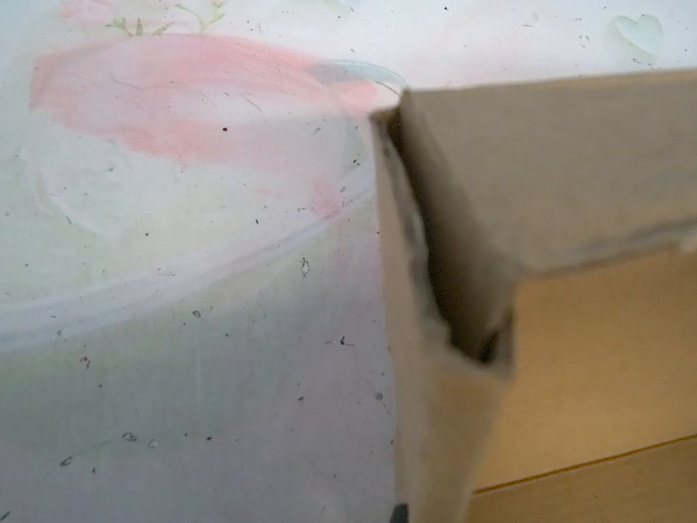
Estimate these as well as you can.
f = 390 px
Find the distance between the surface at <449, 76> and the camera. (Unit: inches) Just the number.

9.0

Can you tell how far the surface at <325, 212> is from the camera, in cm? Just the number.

19.7

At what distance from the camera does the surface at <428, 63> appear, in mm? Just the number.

232

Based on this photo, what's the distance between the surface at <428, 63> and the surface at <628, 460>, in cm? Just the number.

21.7

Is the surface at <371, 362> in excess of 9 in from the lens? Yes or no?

no

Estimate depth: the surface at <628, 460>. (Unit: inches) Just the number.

5.6

